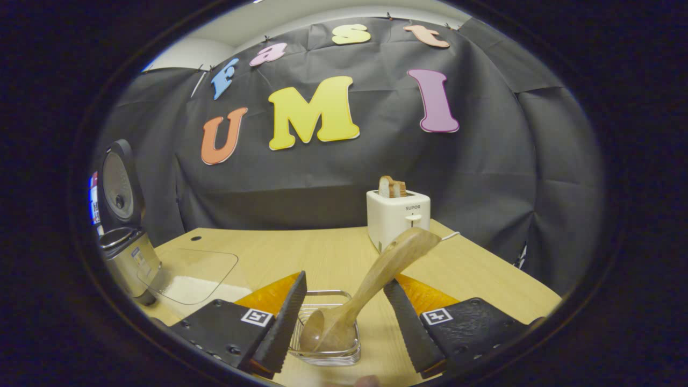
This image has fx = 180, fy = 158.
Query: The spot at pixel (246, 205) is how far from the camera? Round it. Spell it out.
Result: Sixty-nine centimetres.
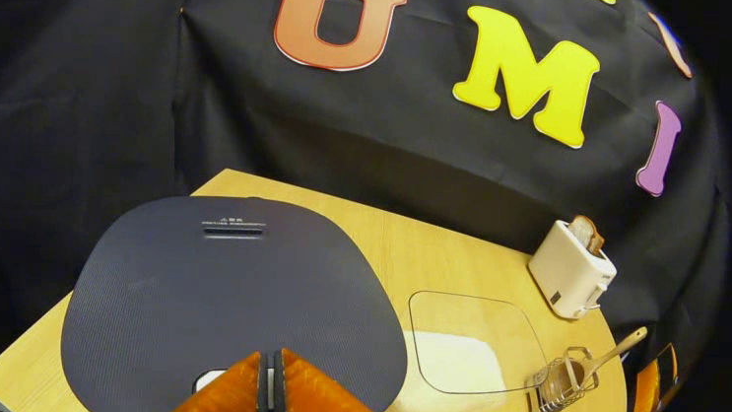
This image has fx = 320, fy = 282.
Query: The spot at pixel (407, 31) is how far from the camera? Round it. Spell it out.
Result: Fifty-eight centimetres.
